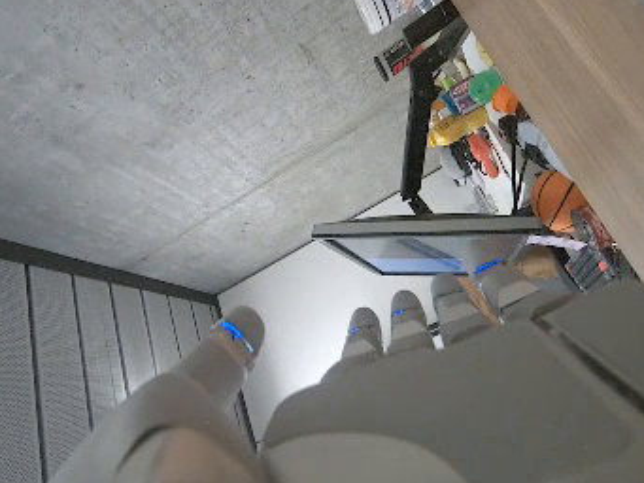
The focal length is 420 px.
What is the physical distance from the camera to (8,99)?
3.522 feet

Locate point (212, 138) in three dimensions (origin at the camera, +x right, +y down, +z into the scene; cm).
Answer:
(-40.1, -34.3, 150.8)

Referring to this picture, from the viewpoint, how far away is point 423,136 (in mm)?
956

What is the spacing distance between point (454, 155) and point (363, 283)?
79.8 centimetres

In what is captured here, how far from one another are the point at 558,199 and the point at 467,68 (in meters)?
0.638

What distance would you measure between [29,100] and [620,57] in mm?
1301

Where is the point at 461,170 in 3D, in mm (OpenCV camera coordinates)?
(696, -326, 2140)

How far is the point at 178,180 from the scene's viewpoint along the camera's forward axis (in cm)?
163.6

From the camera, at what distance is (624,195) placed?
39.7 centimetres

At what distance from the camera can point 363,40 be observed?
1.411m

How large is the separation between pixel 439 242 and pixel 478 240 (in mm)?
65

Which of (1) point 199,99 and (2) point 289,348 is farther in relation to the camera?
(2) point 289,348

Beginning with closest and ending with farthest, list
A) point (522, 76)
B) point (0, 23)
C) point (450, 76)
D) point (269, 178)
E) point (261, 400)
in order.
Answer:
point (522, 76) → point (0, 23) → point (450, 76) → point (269, 178) → point (261, 400)

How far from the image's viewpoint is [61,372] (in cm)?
152.9

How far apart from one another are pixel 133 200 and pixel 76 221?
22.9 cm

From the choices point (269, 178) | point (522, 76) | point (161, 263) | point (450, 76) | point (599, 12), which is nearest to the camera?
point (599, 12)

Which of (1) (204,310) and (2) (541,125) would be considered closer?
(2) (541,125)

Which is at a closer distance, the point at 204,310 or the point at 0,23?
the point at 0,23

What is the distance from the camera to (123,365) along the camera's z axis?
1812mm

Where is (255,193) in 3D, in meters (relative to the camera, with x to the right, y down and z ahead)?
(-0.311, -0.204, 1.930)

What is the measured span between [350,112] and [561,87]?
1334 millimetres

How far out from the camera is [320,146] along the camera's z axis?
1805mm

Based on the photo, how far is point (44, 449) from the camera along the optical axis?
1.355 m
